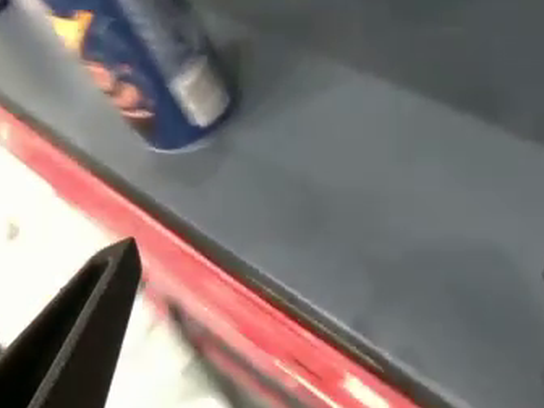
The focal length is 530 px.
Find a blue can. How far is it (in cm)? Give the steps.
Location: (128, 26)
Opposite edges: (92, 76), (192, 14)
Apparent size = √((192 − 92)² + (76 − 14)²) = 118 px
Real size ≈ 6.1 cm
Distance from the camera = focal length × real size / apparent size = 530 × 6.1 / 118 = 27.4 cm
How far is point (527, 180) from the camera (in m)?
0.273
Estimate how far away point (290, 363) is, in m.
0.289
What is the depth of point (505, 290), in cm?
25.2
